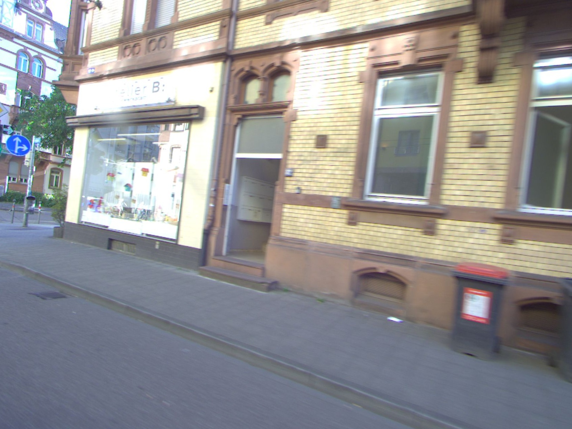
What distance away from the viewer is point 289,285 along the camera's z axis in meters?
6.50

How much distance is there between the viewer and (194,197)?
7724 mm

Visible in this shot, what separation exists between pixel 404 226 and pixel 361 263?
896mm

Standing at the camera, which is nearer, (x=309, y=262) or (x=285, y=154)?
(x=309, y=262)

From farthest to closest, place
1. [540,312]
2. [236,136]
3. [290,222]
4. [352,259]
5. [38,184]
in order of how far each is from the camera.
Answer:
[38,184], [236,136], [290,222], [352,259], [540,312]

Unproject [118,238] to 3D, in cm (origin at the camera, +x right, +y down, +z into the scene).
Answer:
(-433, 59, 891)

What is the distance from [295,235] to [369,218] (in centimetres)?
143

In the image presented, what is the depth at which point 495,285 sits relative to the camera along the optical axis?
4.16m

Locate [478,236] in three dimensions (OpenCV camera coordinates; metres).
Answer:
(2.78, 0.31, 5.21)

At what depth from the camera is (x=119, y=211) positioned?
9540 millimetres

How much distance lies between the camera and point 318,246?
6322 mm

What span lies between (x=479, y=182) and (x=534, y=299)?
5.44 ft

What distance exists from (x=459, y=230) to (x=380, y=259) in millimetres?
1217

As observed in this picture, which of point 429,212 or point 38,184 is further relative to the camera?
point 38,184

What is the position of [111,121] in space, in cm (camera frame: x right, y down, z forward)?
(-451, -232, 899)

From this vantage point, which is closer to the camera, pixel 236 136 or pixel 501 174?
pixel 501 174

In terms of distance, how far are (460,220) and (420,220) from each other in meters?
0.55

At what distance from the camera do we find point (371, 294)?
235 inches

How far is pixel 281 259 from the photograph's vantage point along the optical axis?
6.63 meters

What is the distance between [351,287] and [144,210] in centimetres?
590

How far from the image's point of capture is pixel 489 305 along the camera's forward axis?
4.24 meters

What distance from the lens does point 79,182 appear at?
32.6ft

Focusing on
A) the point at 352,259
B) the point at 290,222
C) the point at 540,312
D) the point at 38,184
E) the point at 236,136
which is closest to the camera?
the point at 540,312
